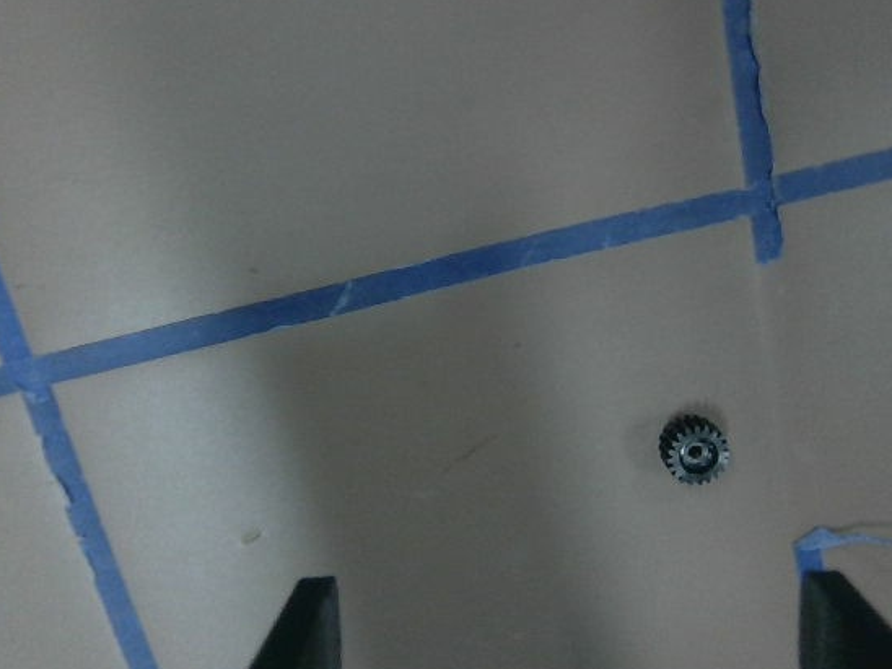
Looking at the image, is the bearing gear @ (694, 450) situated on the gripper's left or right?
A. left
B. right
B
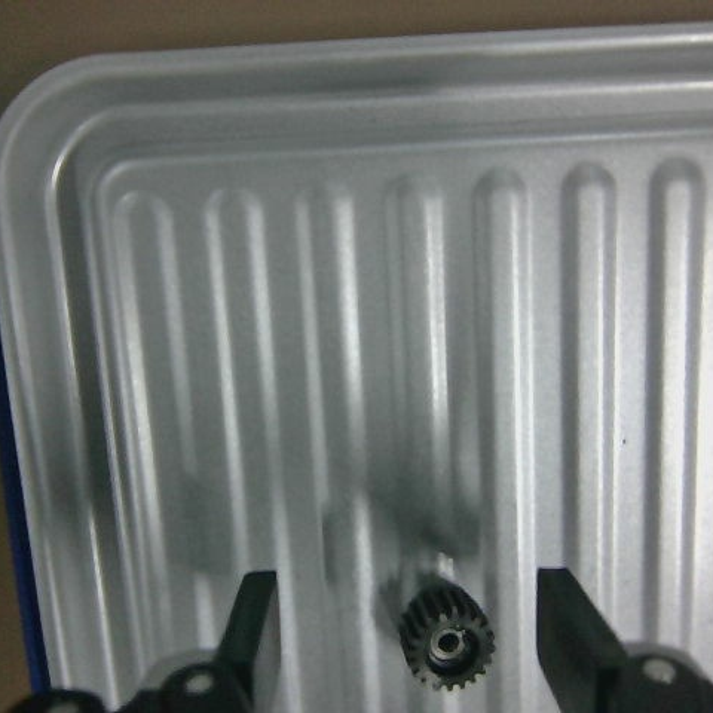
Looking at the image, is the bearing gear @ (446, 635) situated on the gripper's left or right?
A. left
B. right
B
